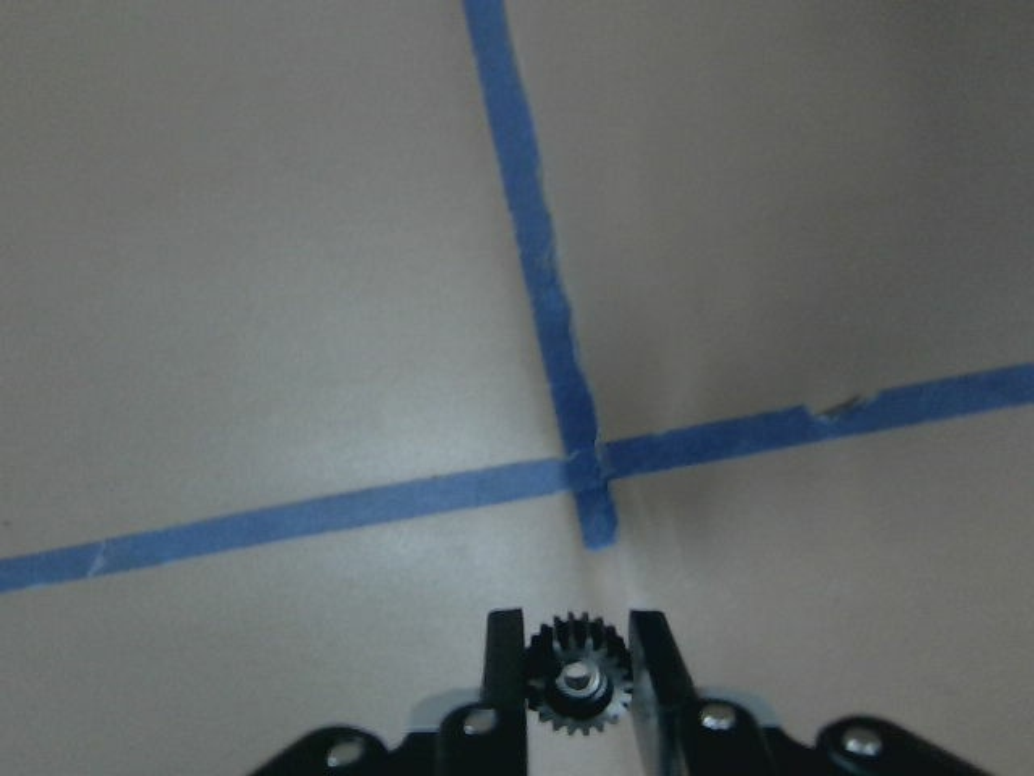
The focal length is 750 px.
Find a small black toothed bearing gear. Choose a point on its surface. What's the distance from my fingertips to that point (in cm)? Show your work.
Where the fingertips would meet: pixel (575, 658), depth ≈ 16.0 cm
Small black toothed bearing gear: pixel (575, 658), depth ≈ 14.1 cm
Forward = object depth - fingertip depth = 14.1 - 16.0 = -1.9 cm
Right of the fingertips ≈ -0.1 cm
Down from the fingertips ≈ -0.7 cm
Distance = √(forward² + right² + down²) = √((-1.9)² + (-0.1)² + (-0.7)²) = 2.0 cm
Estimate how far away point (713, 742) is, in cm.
10.7
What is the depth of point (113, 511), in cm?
20.7
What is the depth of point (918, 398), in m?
0.178
